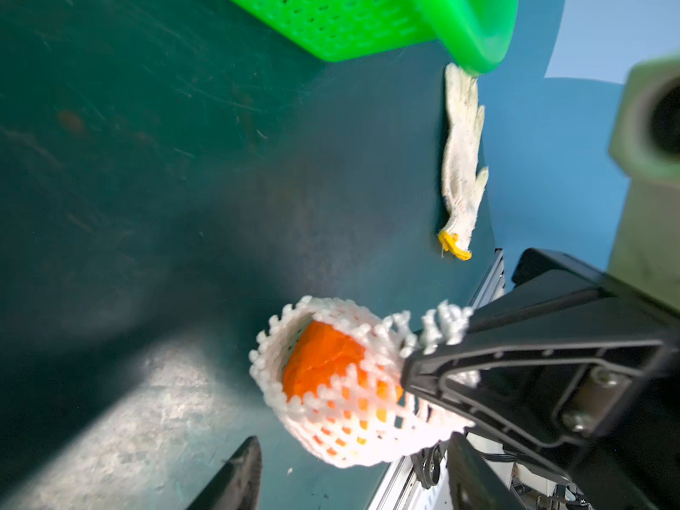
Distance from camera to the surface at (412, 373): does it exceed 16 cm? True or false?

False

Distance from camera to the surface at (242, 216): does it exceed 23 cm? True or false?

False

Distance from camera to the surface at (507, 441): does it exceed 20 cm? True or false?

False

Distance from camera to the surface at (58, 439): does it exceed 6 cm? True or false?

True

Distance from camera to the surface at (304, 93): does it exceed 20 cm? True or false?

False

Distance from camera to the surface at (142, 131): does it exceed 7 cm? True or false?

True

